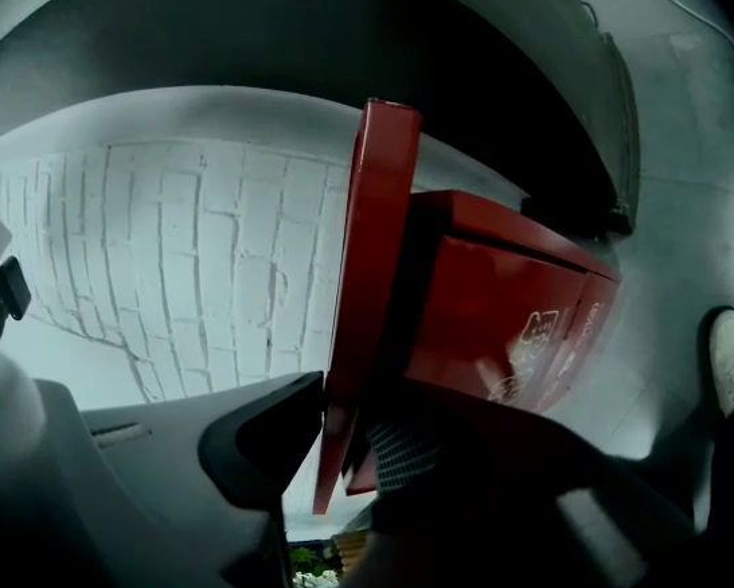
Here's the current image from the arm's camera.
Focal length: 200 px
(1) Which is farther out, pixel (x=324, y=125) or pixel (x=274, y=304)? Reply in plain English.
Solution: The more distant is pixel (x=274, y=304).
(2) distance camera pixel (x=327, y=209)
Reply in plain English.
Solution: Pixel (x=327, y=209) sits about 29.1cm away.
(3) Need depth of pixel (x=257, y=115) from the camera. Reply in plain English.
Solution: That's 19.0cm.
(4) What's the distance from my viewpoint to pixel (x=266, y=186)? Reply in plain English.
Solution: It's 25.0cm away.
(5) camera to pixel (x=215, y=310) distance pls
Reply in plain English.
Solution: The depth is 29.7cm.
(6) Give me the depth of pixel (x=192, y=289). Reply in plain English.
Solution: Close to 27.1cm.
